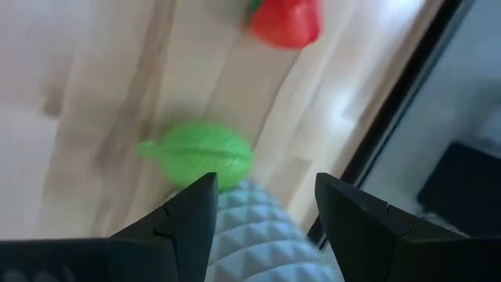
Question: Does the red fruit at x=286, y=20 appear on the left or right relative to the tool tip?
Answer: Going by the photo, right.

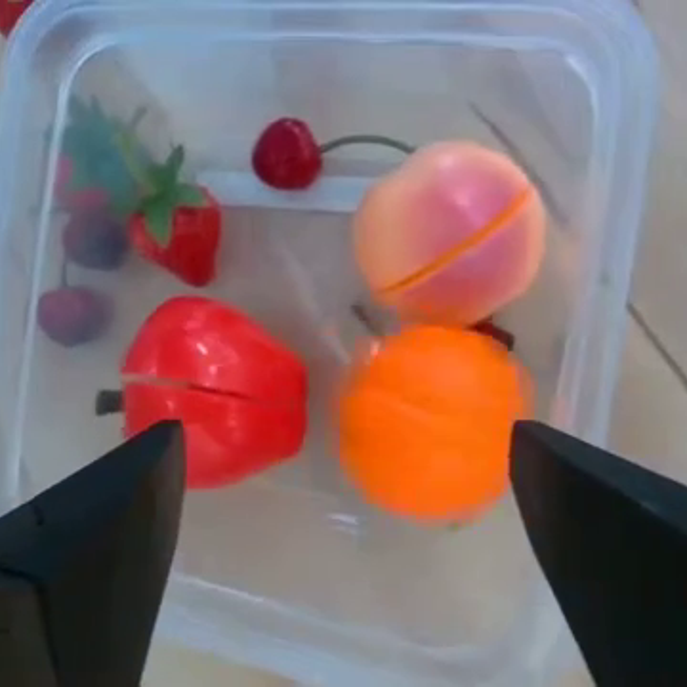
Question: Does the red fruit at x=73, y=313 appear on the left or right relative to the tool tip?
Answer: Going by the photo, left.

